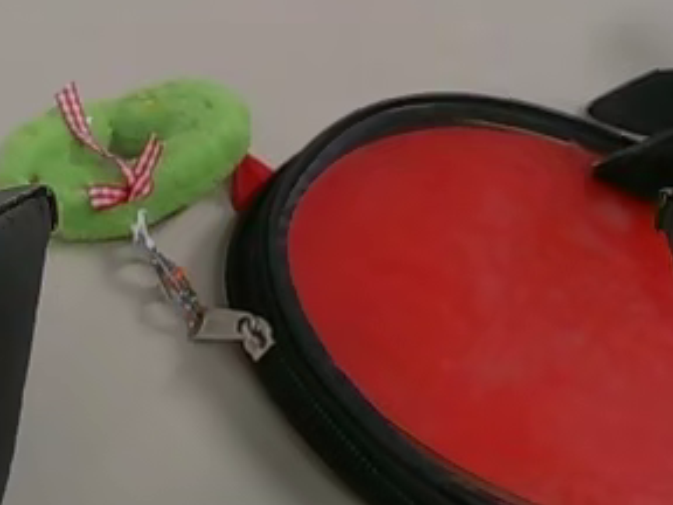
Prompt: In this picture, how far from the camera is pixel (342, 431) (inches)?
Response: 8.6 inches

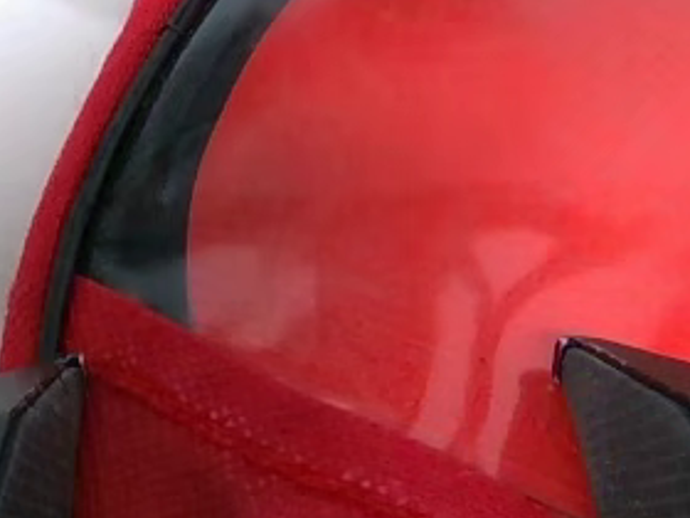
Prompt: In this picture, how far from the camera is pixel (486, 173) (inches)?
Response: 4.8 inches

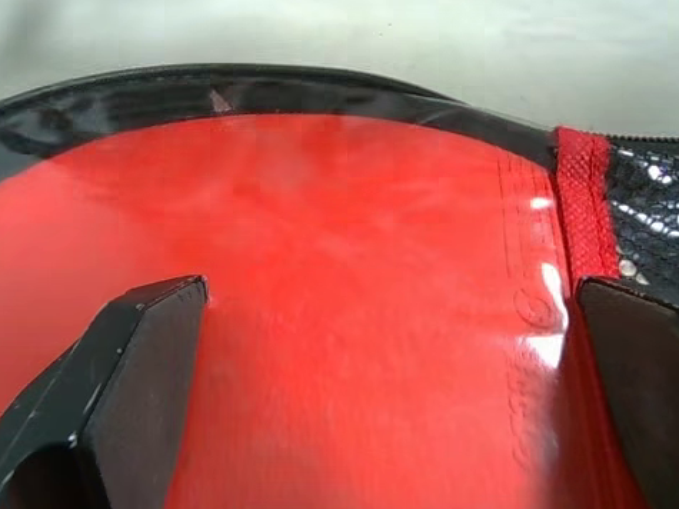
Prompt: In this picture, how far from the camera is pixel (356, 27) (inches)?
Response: 8.4 inches

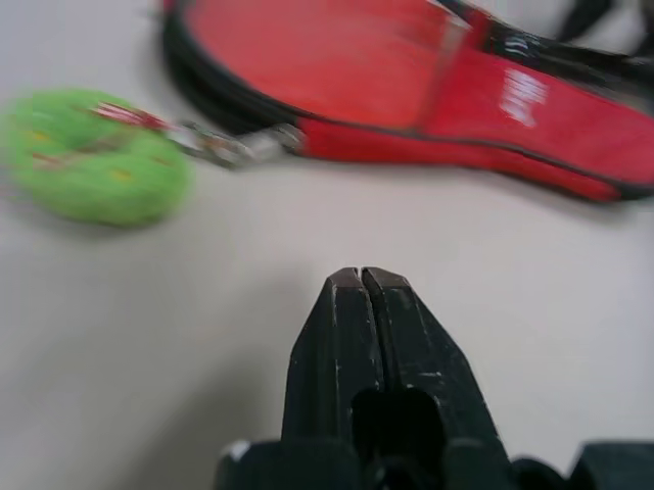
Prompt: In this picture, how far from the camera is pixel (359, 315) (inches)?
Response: 2.8 inches

